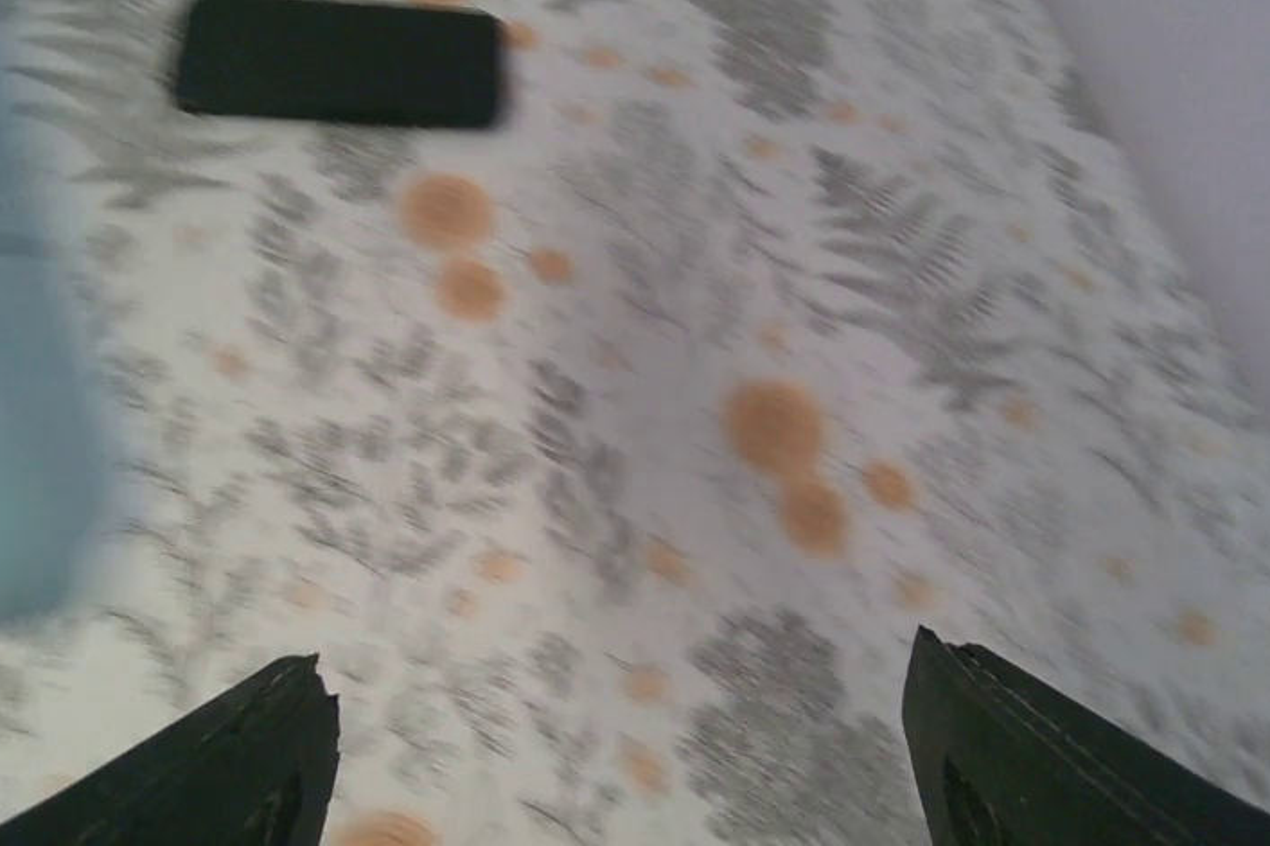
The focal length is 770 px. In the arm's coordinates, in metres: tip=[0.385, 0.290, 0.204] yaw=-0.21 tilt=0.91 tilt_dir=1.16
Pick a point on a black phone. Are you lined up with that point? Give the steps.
Black phone: at (318, 60)
Spot straight below the gripper: (511, 751)
Offset right in the image ≈ -0.110 m
Offset up in the image ≈ 0.290 m
Image right, in the arm's axes = (cos(yaw), sin(yaw)) = (cos(-0.21), sin(-0.21)) = (0.978, -0.208)
Image up, in the arm's axes = (-sin(yaw), cos(yaw)) = (0.208, 0.978)
Move = offset right × image right + offset up × image up = -0.110 × (0.978, -0.208) + 0.290 × (0.208, 0.978) = (-0.047, 0.306) m
Goal = tip + move = (0.385, 0.290) + (-0.047, 0.306) = (0.338, 0.596) m
Length of the move = √((-0.047)² + 0.306²) = 0.310 m
Lined up (within 0.02 m)? 0.310 ≥ 0.02, so no
